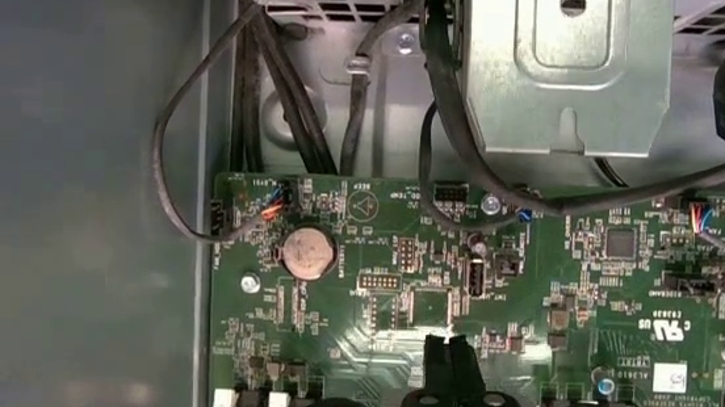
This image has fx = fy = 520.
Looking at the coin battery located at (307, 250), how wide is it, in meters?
It measures about 0.020 meters.
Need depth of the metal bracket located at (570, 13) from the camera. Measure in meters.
It's about 0.124 meters away.
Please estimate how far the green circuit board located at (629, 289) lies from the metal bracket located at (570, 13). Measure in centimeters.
Estimated: 12.8 centimeters.
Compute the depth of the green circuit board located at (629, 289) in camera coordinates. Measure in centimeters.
Close to 20.8 centimeters.
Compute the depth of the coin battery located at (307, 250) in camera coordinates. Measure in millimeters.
About 204 millimeters.
